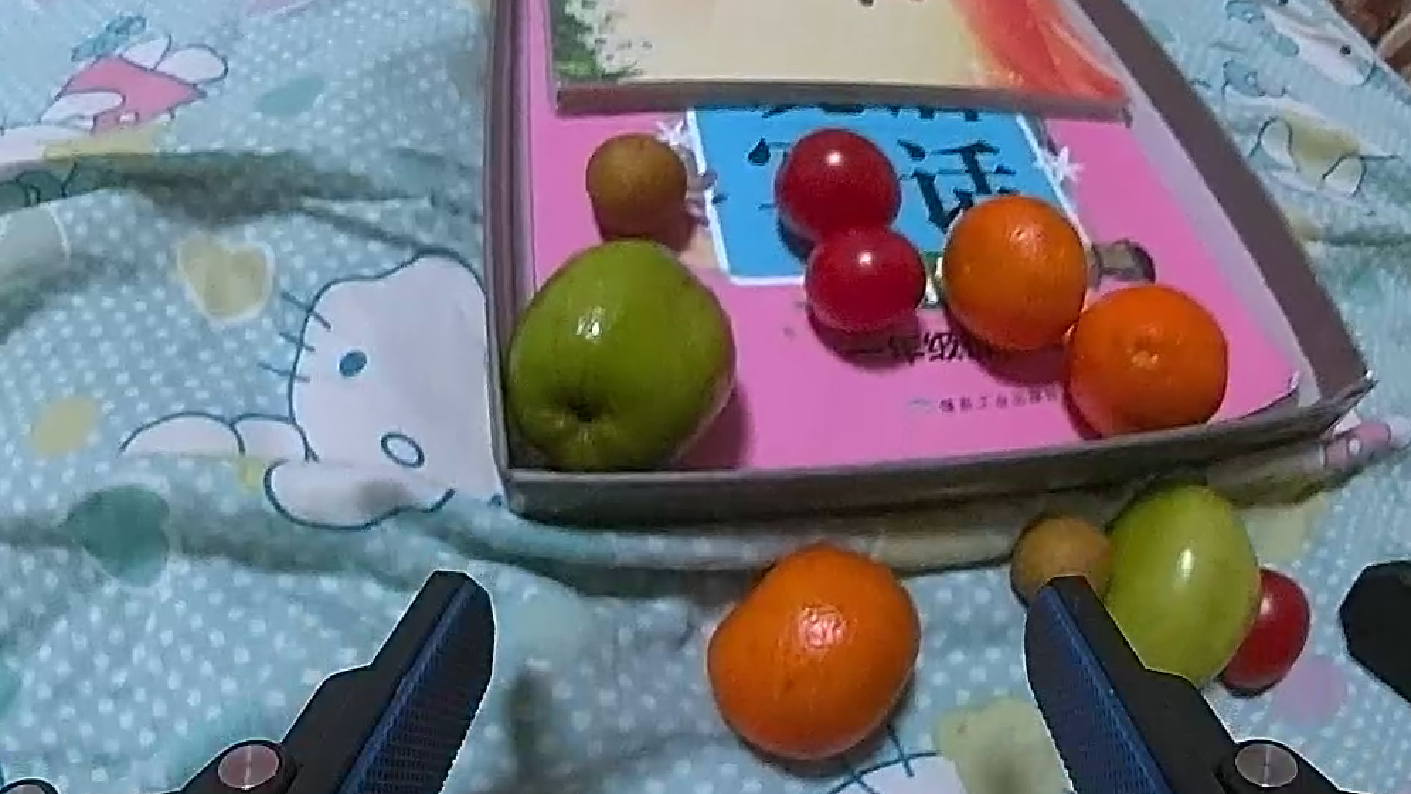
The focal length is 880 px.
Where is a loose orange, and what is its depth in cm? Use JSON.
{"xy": [813, 650], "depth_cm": 14.6}
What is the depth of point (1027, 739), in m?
0.171
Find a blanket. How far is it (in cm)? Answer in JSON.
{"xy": [75, 380], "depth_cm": 16.1}
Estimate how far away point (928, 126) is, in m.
0.268
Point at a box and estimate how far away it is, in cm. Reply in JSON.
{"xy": [1253, 224], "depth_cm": 24.7}
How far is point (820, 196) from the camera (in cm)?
21.2
